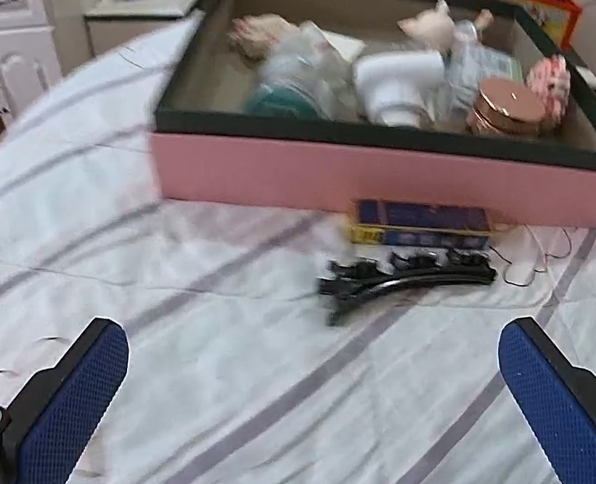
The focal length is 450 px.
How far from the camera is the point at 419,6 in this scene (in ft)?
1.18

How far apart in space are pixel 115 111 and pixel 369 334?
22.4 cm

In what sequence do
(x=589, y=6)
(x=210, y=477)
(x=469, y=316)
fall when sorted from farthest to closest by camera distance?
1. (x=589, y=6)
2. (x=469, y=316)
3. (x=210, y=477)

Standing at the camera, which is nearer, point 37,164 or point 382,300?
point 382,300

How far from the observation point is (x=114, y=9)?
1.01 metres

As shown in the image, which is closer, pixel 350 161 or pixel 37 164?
pixel 350 161

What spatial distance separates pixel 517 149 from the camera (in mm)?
206

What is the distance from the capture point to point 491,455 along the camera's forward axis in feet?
0.53

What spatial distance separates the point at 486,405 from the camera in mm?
178

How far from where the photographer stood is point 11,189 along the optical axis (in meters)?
0.23

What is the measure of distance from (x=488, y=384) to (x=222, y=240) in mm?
147

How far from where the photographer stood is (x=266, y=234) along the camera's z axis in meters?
0.23

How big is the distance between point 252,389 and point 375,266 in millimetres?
82

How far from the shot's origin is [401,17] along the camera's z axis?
367 millimetres

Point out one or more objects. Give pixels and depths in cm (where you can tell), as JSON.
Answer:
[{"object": "thin white cable", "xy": [543, 270]}, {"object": "black hair clip", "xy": [404, 278], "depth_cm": 21.1}, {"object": "round rose-gold tin", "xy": [511, 107], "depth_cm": 22.7}, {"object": "dark blue box", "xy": [419, 223], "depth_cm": 22.8}, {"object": "white bottle", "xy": [397, 85], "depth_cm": 25.1}]

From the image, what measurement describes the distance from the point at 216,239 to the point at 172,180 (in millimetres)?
41

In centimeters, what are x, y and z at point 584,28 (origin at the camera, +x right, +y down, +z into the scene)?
(103.4, -73.7, 122.6)

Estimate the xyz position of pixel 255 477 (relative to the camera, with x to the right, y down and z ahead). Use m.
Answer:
(-0.017, 0.091, 0.155)
